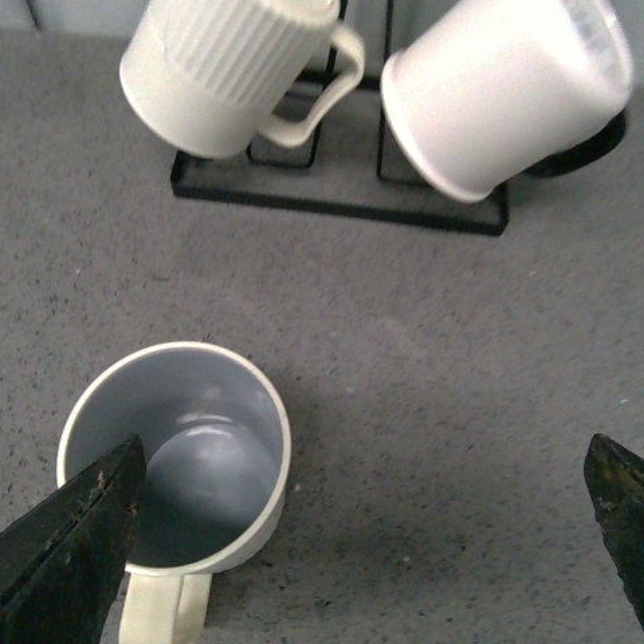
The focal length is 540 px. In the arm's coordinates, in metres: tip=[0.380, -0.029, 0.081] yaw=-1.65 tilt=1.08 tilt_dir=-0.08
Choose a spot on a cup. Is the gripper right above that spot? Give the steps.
Cup: at (208, 67)
Spot straight below the gripper: (318, 577)
Gap right in the picture ≈ -0.058 m
Gap up in the picture ≈ 0.201 m
Picture right, in the arm's axes = (cos(yaw), sin(yaw)) = (cos(-1.65), sin(-1.65)) = (-0.079, -0.997)
Picture up, in the arm's axes = (-sin(yaw), cos(yaw)) = (0.997, -0.079)
Move = gap right × picture right + gap up × picture up = -0.058 × (-0.079, -0.997) + 0.201 × (0.997, -0.079) = (0.205, 0.042) m
Target = tip + move = (0.380, -0.029) + (0.205, 0.042) = (0.585, 0.013) m
Distance to move = √(0.205² + 0.042²) = 0.209 m
Lined up (within 0.02 m)? 0.209 ≥ 0.02, so no
